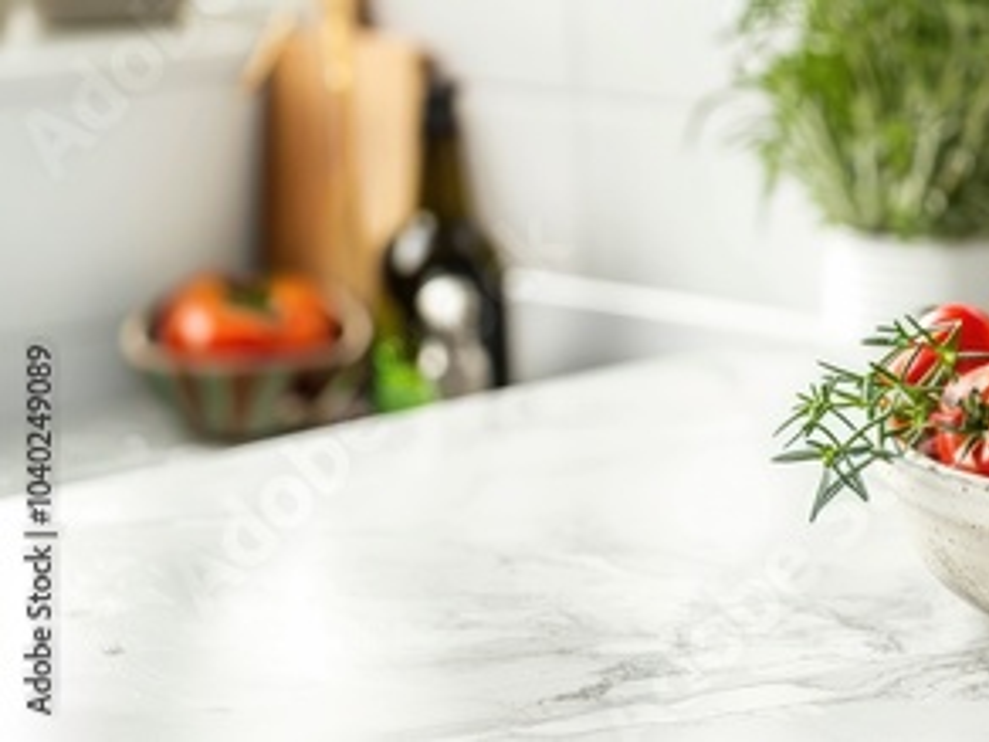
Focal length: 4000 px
How long is the ceramic bowl at (x=259, y=377) from one end to the other? Measure in centimetres.
Approximately 15cm.
Need to know how long the small bowl of tomato at (x=252, y=354) is before moving on. Measure in centimetres.
Approximately 17cm.
